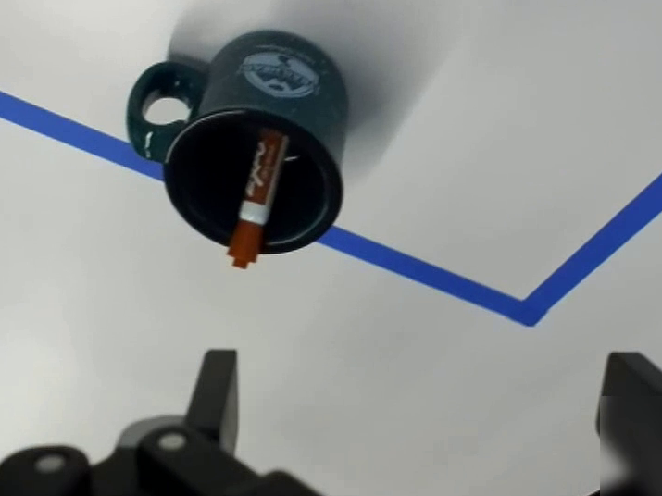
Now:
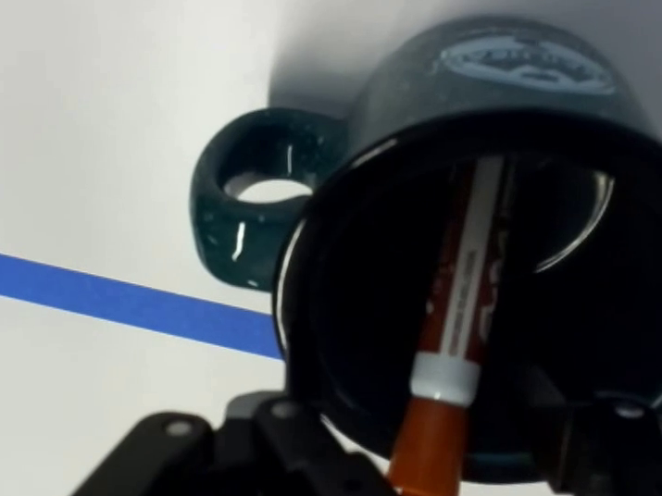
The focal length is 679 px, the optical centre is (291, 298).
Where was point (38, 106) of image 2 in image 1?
[38, 13]
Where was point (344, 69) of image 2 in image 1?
[216, 39]
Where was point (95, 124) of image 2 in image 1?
[72, 31]
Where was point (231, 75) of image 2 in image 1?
[156, 26]
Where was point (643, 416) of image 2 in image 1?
on the gripper
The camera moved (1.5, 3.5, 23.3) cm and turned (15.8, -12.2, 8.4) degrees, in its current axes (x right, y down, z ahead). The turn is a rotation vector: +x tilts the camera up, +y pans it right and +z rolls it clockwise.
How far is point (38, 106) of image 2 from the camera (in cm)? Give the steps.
In image 1: (38, 13)
Lens distortion: small
With the camera's turn undone = (38, 13) rotated by (-15.8, 12.2, -8.4) degrees = (183, 249)
Parallax in x = 183 − 38 = 145 px
Pixels from centre = 183 − 291 = -108 px
Depth = (focal length × move right − pixels from centre × move ahead) ÷ parallax = (679 × 1.5 − (-108) × 23.3) ÷ 145 = (1018.5 − (-2516.4)) ÷ 145 = 3534.9 ÷ 145 = 24.4 cm
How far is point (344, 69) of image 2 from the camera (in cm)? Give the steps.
In image 1: (216, 39)
Lens distortion: small
With the camera's turn undone = (216, 39) rotated by (-15.8, 12.2, -8.4) degrees = (340, 241)
Parallax in y = 241 − 69 = 172 px
Pixels from centre = 241 − 298 = -57 px
Depth = (focal length × move down − pixels from centre × move ahead) ÷ parallax = (679 × 3.5 − (-57) × 23.3) ÷ 172 = (2376.5 − (-1328.1)) ÷ 172 = 3704.6 ÷ 172 = 21.5 cm
